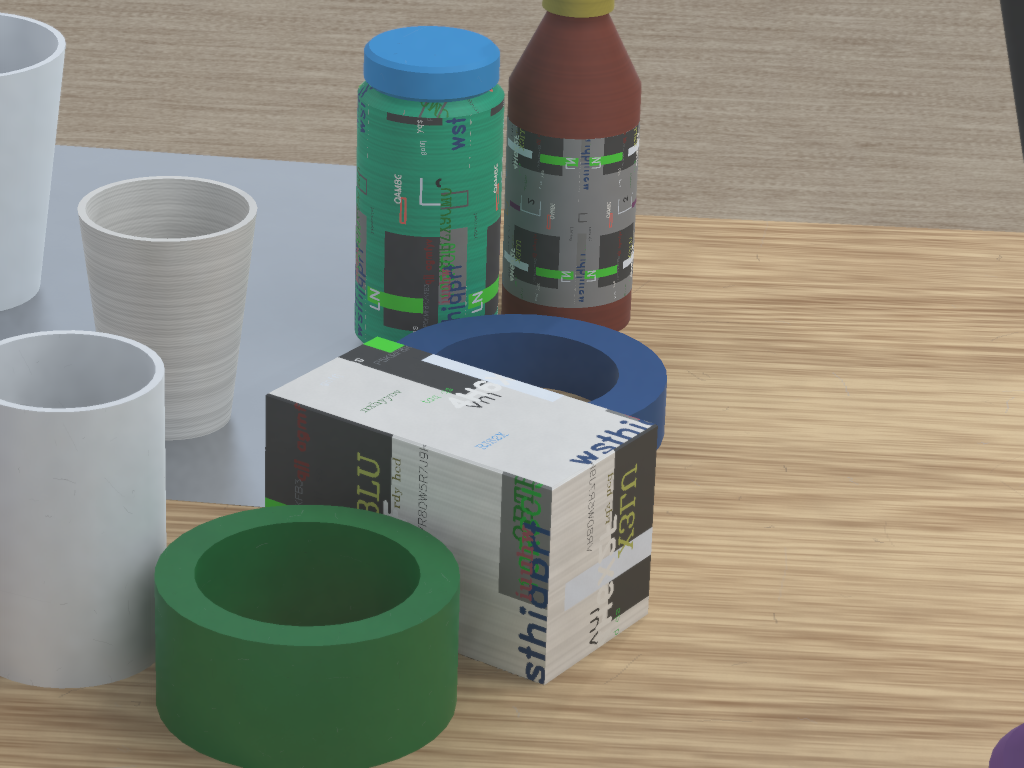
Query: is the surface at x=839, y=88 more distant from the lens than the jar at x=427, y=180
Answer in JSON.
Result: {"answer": true}
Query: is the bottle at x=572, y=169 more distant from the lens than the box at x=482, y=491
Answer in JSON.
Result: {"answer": true}
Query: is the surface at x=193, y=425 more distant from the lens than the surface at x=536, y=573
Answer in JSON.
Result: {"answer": true}
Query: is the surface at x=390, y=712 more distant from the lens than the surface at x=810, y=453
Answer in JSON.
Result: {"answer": false}
